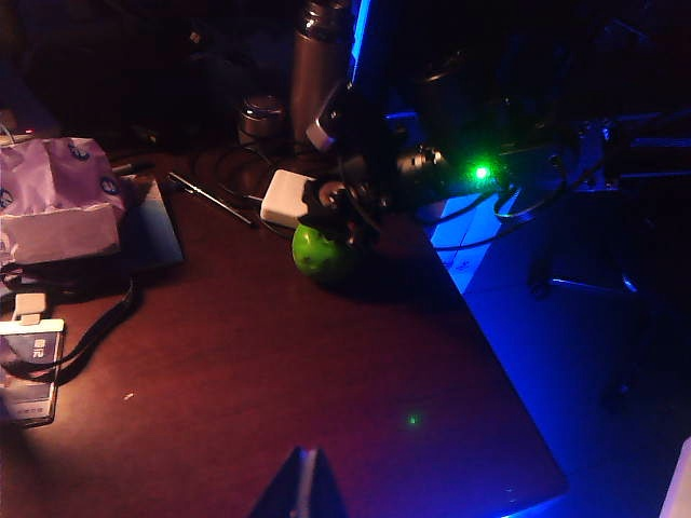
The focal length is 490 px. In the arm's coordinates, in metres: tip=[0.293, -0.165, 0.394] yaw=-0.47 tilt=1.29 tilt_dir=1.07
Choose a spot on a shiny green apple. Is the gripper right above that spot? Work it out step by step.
Shiny green apple: pixel (321, 256)
Going straight down, the gripper lands: below the image
Error right in the image ≈ -0.002 m
Error up in the image ≈ 0.339 m
Image right, in the arm's axes = (cos(yaw), sin(yaw)) = (cos(-0.47), sin(-0.47)) = (0.892, -0.453)
Image up, in the arm's axes = (-sin(yaw), cos(yaw)) = (0.453, 0.892)
Move = error right * image right + error up * image up = -0.002 * (0.892, -0.453) + 0.339 * (0.453, 0.892) = (0.152, 0.303) m
Goal = tip + move = (0.293, -0.165) + (0.152, 0.303) = (0.445, 0.138) m
Length of the move = sqrt(0.152^2 + 0.303^2) = 0.339 m
Lined up (within 0.02 m)? 0.339 >= 0.02, so no
